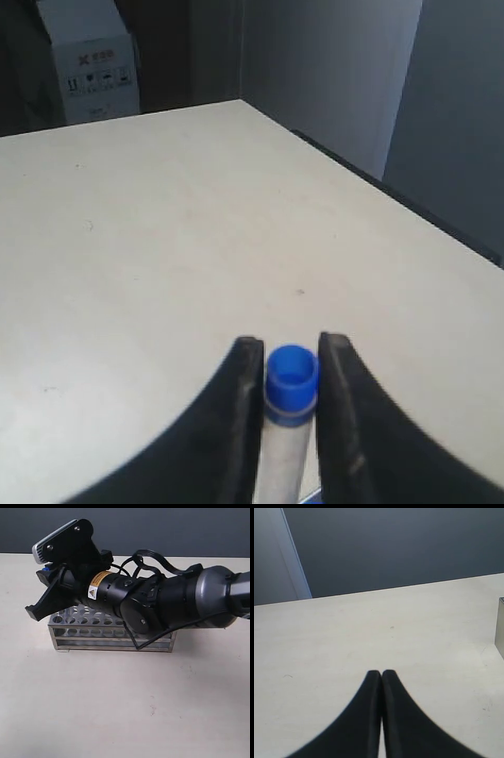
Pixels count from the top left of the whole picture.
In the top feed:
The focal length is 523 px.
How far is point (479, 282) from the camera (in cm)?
49.8
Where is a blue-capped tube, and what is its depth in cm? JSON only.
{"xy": [290, 385], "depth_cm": 11.5}
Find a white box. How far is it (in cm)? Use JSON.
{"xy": [88, 64], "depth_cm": 128.2}
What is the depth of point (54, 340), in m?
0.385
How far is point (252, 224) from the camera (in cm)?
53.4
